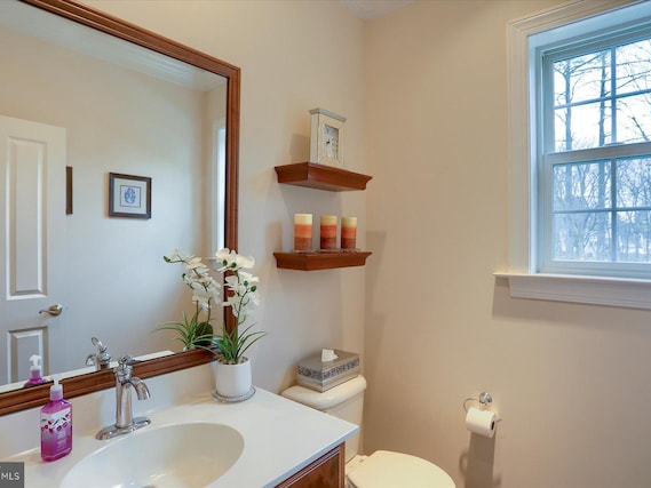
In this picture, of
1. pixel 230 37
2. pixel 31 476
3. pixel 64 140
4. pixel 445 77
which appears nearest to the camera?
pixel 31 476

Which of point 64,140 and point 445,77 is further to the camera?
point 445,77

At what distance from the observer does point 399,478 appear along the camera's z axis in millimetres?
1391

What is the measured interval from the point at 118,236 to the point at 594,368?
5.45 feet

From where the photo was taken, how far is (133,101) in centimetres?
110

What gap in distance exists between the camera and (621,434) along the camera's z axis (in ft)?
4.40

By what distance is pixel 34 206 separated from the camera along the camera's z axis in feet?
2.96

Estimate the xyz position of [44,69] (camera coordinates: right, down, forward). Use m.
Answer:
(-0.71, -0.44, 0.92)

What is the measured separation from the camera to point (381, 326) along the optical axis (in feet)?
6.25

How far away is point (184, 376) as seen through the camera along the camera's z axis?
1.20m

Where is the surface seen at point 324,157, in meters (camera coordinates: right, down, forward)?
(-0.01, -0.35, 1.52)

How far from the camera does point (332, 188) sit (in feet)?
5.40

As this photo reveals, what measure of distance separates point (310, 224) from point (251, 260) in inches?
14.3

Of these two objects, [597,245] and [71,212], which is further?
[597,245]

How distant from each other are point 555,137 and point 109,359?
1.80 m

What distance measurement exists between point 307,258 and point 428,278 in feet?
2.13

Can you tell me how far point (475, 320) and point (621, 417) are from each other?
1.82 ft

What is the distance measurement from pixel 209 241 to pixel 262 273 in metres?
0.26

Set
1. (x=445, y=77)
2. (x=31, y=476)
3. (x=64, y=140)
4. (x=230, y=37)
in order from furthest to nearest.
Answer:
(x=445, y=77) → (x=230, y=37) → (x=64, y=140) → (x=31, y=476)

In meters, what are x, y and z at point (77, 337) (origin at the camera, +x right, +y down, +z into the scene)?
(-0.67, 0.25, 0.98)

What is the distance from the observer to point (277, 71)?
1.49m

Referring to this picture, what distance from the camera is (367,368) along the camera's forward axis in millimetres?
1960

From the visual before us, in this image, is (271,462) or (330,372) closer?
(271,462)
